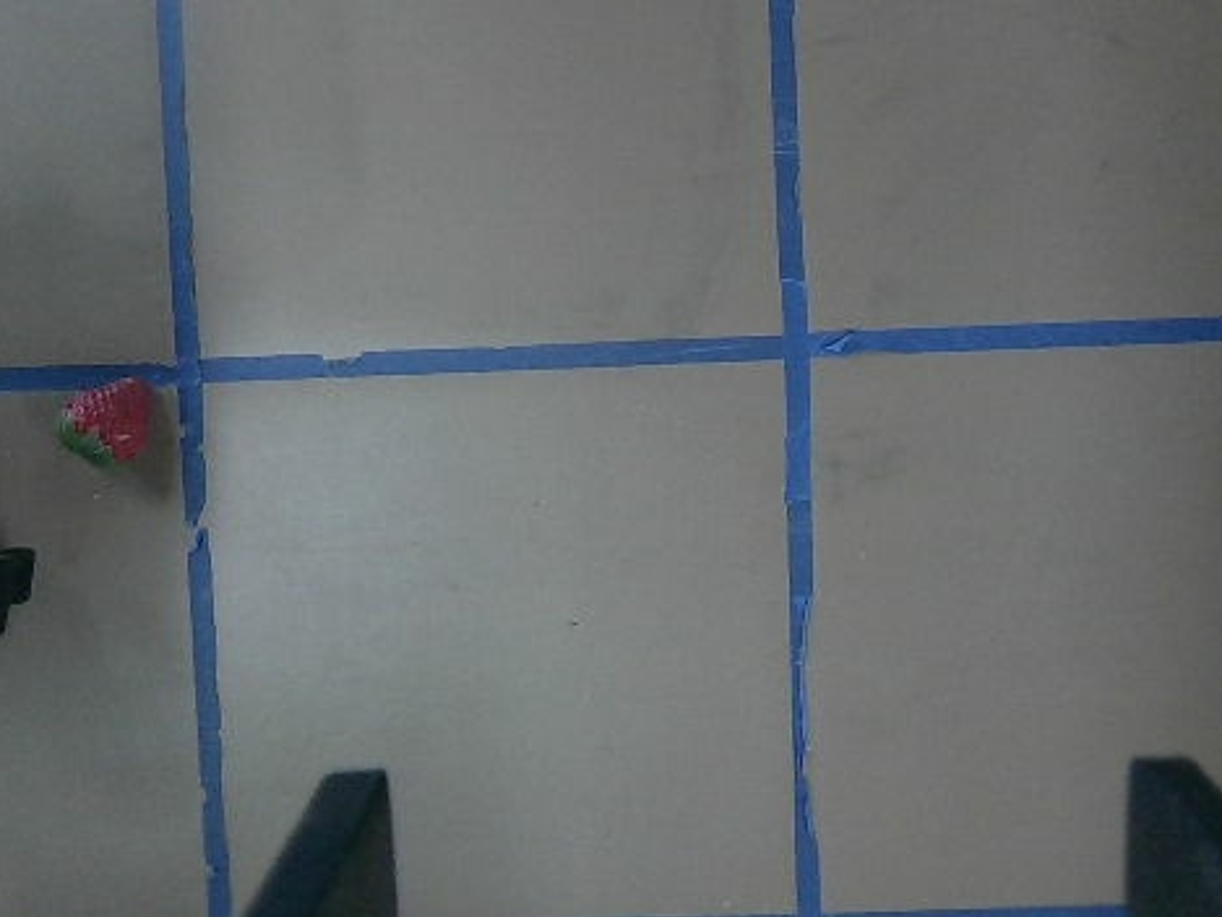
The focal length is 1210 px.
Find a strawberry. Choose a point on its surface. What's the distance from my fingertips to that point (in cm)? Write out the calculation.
Where the fingertips would meet: at (751, 793), depth ≈ 16.0 cm
Strawberry: at (102, 420), depth ≈ 45.8 cm
Forward = object depth − fingertip depth = 45.8 − 16.0 = 29.8 cm
Right of the fingertips ≈ -22.3 cm
Down from the fingertips ≈ -3.4 cm
Total distance = √(forward² + right² + down²) = √(29.8² + (-22.3)² + (-3.4)²) = 37.4 cm
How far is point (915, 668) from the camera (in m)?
0.487
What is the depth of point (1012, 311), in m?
0.478
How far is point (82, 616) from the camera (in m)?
0.491
